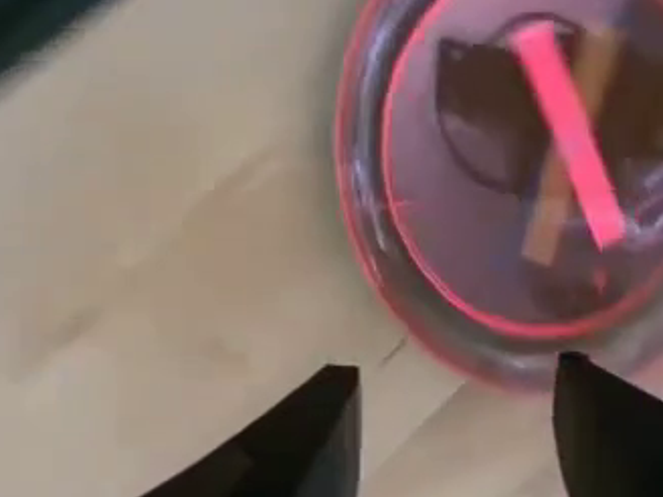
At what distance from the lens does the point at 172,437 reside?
0.632ft

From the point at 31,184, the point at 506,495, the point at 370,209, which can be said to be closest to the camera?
the point at 31,184

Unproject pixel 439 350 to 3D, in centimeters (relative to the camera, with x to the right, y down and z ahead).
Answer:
(3.5, 3.3, 20.9)

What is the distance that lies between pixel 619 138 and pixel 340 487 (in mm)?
177

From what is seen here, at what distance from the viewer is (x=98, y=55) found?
175 mm

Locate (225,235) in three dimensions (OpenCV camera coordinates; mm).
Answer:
(-29, -4, 188)

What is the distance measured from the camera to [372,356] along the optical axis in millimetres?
204

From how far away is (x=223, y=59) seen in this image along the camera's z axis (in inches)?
7.17

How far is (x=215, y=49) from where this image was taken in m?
0.181

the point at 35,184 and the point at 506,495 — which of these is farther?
the point at 506,495

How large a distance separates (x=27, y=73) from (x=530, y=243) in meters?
0.152

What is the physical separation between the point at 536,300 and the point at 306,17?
0.379 feet

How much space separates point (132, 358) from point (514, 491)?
137mm

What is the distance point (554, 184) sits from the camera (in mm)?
211

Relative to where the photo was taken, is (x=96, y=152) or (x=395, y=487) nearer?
(x=96, y=152)

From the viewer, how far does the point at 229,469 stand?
0.220 feet

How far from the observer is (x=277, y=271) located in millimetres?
193

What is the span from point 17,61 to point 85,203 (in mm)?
37

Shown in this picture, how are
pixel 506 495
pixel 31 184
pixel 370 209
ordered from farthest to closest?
pixel 506 495
pixel 370 209
pixel 31 184

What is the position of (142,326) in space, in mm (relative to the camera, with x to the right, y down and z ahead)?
(-51, 22, 186)

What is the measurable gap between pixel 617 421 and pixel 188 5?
0.494ft

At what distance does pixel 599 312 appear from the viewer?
22.2 cm

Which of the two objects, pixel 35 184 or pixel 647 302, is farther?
pixel 647 302
